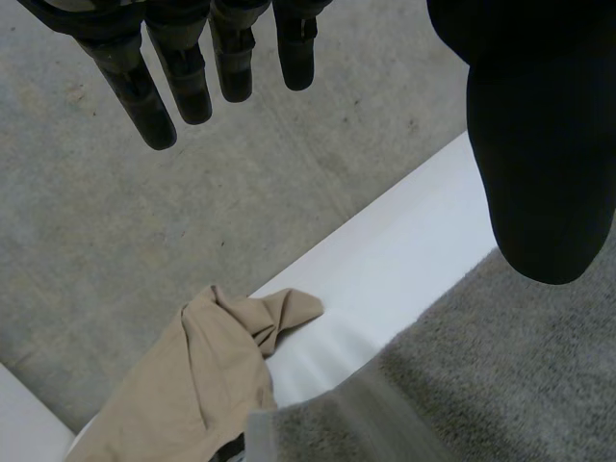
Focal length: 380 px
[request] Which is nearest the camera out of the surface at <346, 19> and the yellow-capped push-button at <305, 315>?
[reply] no yellow-capped push-button in view
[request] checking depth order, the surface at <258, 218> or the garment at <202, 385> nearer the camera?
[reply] garment at <202, 385>
